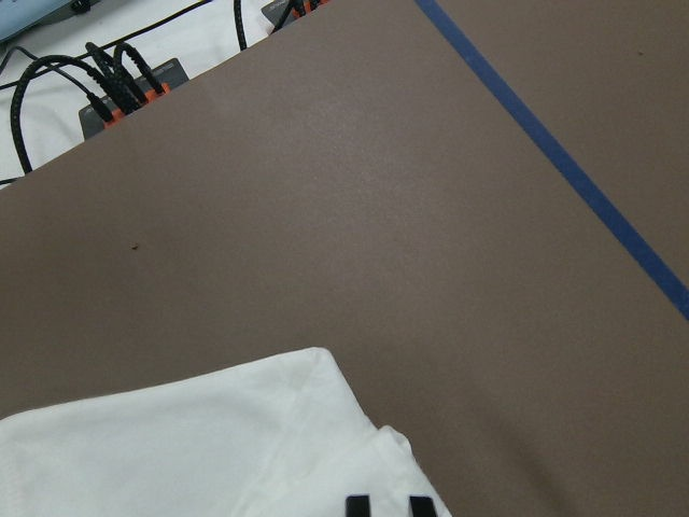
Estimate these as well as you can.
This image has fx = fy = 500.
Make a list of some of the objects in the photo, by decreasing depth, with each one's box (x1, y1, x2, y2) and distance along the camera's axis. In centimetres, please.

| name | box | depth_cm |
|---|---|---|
| black braided cable | [113, 42, 165, 95] | 34.2 |
| black braided cable | [10, 55, 114, 173] | 31.0 |
| white cloth | [0, 349, 450, 517] | 22.8 |

